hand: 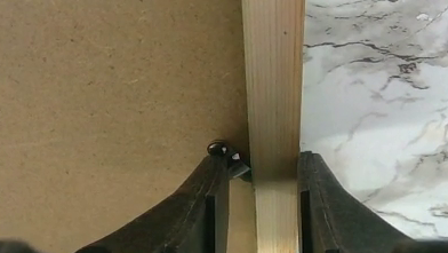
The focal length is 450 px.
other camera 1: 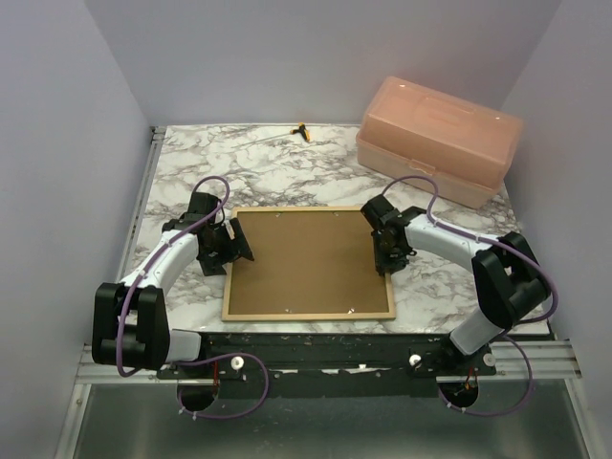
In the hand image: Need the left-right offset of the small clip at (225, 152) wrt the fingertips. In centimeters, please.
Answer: 1.3 cm to the left
